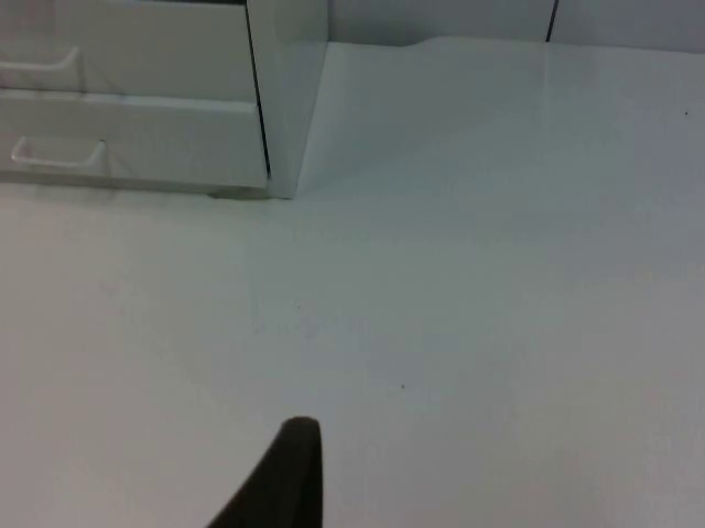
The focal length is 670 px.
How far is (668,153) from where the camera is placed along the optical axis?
60.4 cm

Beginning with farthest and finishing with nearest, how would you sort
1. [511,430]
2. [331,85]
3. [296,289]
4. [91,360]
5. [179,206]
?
[331,85] > [179,206] > [296,289] > [91,360] > [511,430]

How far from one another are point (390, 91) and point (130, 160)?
0.268 m

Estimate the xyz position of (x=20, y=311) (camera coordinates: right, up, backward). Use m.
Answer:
(-0.243, -0.021, -0.498)

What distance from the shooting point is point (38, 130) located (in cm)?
52.4

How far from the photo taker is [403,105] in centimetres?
65.6

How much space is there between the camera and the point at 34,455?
1.389 ft

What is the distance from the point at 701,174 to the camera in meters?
0.585

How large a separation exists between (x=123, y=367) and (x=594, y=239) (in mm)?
369

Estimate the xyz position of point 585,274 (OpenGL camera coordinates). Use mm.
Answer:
(178, 7, -514)

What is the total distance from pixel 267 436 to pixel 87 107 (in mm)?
280

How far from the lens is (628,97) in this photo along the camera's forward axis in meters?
0.658

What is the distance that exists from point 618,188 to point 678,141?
0.303 ft

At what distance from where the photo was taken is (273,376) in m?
0.458

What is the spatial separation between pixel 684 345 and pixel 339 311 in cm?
24.2

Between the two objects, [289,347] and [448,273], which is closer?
[289,347]

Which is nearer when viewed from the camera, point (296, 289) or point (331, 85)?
point (296, 289)

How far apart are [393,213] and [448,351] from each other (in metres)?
0.142

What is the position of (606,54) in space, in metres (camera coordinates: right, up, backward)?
(0.266, 0.240, -0.708)

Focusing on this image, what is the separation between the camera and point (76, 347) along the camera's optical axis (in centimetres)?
47.7

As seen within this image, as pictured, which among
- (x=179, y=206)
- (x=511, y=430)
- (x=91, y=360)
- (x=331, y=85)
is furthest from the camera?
(x=331, y=85)

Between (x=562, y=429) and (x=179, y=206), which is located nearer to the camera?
(x=562, y=429)

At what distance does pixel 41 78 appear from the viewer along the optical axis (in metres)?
0.490
